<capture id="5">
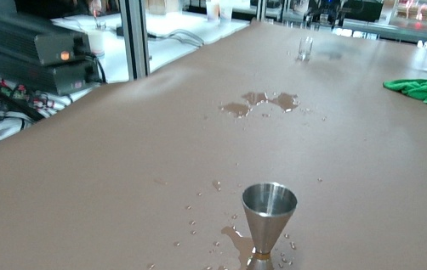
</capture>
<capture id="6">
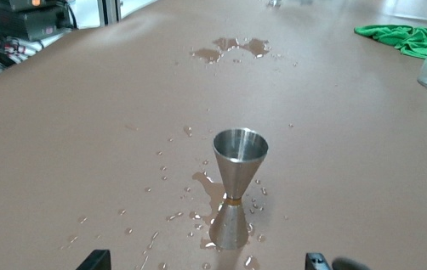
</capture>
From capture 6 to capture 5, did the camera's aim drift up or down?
up
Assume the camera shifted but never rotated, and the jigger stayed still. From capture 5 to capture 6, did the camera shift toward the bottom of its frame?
yes
